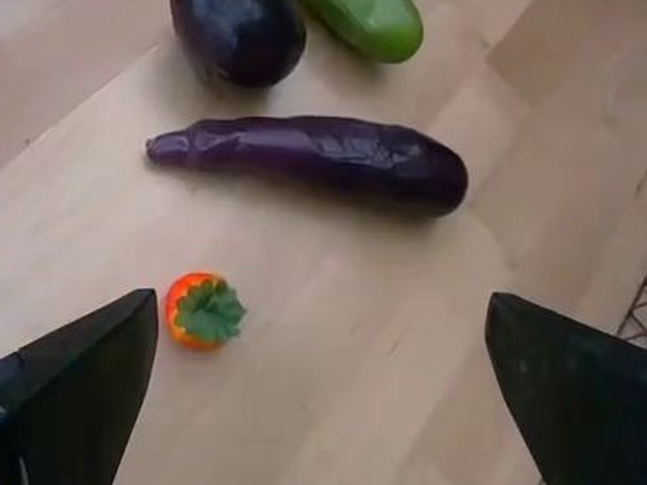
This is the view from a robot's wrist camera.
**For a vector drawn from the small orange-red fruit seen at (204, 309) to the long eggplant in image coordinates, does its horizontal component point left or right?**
right

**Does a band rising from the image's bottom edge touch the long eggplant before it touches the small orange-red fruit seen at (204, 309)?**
no

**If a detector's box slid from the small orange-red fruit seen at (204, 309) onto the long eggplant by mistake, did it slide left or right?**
right

